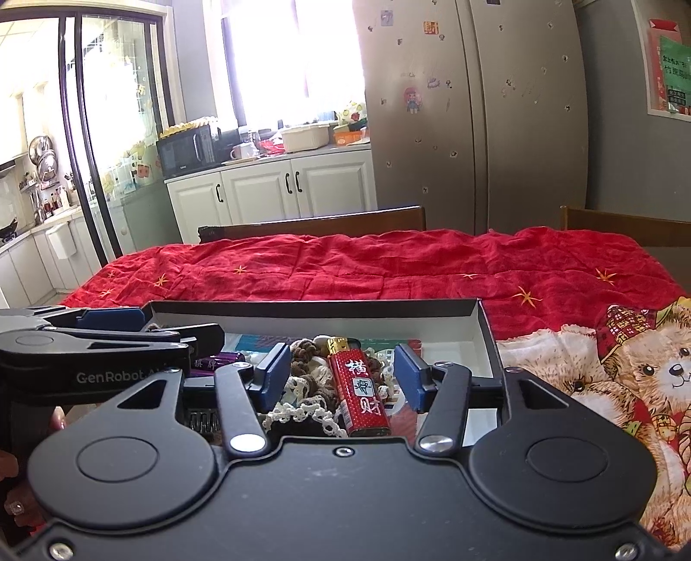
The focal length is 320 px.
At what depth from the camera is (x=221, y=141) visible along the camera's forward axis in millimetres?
1742

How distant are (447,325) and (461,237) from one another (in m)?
0.215

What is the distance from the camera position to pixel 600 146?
0.921m

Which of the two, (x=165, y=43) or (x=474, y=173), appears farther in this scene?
(x=165, y=43)

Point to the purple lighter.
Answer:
(225,360)

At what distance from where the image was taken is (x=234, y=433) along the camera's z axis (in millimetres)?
58

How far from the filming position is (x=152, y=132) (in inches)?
72.16

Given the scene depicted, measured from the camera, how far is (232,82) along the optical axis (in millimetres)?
1877

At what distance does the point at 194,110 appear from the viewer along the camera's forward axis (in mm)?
1932

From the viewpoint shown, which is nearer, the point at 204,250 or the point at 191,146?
the point at 204,250

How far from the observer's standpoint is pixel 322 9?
1.544m

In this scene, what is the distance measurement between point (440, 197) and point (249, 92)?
1563 millimetres

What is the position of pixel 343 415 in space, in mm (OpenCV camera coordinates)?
(0, 80, 167)

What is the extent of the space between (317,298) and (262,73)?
82.52 inches

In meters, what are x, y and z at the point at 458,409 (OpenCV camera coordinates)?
(0.027, 0.033, 0.068)

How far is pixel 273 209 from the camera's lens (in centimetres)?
175.5

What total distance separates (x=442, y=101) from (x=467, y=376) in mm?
1190

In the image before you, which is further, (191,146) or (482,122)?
(191,146)
